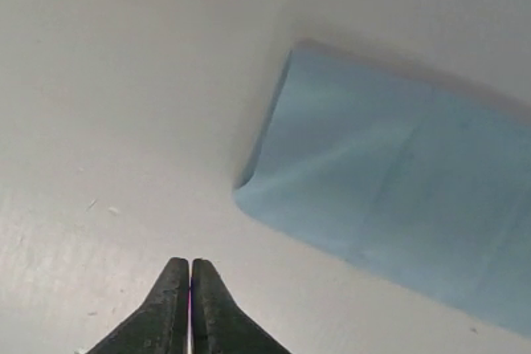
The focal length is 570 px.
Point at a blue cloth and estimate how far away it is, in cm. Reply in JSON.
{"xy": [485, 210], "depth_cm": 20.3}
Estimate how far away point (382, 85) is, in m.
0.196
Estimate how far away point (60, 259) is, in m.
0.221
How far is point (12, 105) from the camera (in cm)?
20.8
